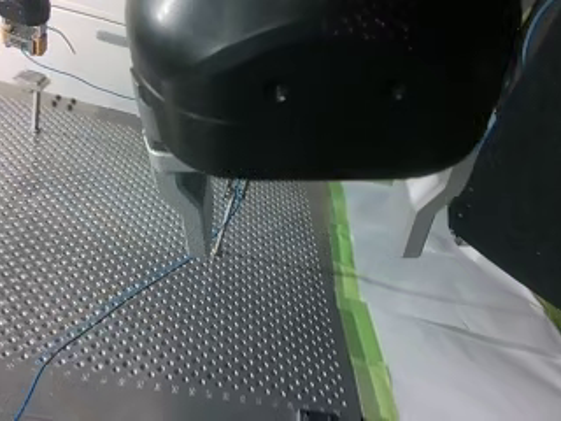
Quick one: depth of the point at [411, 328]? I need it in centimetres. around 83 centimetres
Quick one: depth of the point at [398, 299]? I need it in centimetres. around 88 centimetres
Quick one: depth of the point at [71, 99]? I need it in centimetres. around 108 centimetres
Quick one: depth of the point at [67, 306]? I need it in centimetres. around 65 centimetres
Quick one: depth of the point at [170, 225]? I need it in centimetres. around 85 centimetres
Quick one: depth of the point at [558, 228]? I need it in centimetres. around 99 centimetres
